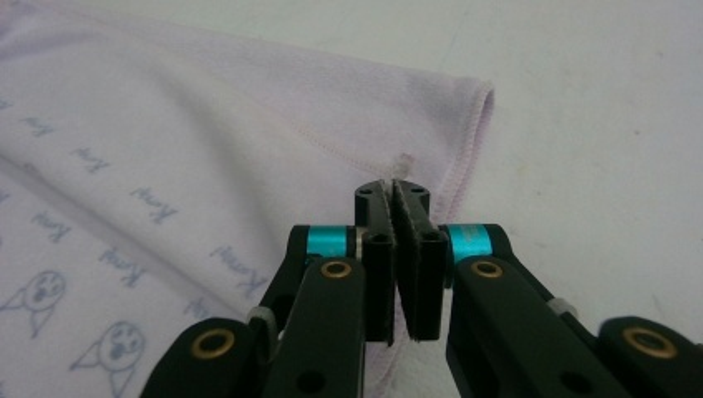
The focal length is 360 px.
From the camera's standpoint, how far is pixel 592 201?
0.145 m

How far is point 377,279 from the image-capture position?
0.080 metres

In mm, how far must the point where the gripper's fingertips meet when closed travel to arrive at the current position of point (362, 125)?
86

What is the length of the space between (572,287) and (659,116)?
0.095 m

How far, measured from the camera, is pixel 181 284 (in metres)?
0.152

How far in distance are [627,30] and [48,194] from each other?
320 millimetres

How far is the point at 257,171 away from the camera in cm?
17.4

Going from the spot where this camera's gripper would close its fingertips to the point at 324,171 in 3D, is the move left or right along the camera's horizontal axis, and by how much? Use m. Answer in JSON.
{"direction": "left", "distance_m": 0.022}

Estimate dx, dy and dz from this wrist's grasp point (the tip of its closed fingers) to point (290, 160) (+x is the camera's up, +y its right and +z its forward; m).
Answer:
(0.025, -0.038, 0.063)

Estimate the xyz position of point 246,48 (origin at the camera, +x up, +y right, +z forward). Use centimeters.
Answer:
(9.1, -6.4, 21.9)

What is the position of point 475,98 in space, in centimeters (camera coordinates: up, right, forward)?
(4.9, 6.0, 17.5)

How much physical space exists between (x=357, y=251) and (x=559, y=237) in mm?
97

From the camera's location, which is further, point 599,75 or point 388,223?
point 599,75

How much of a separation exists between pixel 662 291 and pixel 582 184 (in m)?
0.047

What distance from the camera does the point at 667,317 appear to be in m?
0.121

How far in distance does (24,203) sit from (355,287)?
21.4cm

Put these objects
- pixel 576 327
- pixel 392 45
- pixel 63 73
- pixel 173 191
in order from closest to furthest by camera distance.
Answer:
pixel 576 327
pixel 173 191
pixel 392 45
pixel 63 73

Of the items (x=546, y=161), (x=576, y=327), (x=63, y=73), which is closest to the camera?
(x=576, y=327)

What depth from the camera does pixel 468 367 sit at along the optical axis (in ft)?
0.229

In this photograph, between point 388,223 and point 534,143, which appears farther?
point 534,143

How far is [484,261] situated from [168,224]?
0.149 m

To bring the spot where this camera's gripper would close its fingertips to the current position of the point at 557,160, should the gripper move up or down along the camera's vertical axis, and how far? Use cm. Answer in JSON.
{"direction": "up", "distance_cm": 2.3}

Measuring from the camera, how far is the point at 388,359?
111 millimetres

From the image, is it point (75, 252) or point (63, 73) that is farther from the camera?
point (63, 73)

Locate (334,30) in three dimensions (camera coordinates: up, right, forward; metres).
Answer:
(0.105, -0.011, 0.225)

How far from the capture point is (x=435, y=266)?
0.256 feet

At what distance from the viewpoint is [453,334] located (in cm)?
7.6
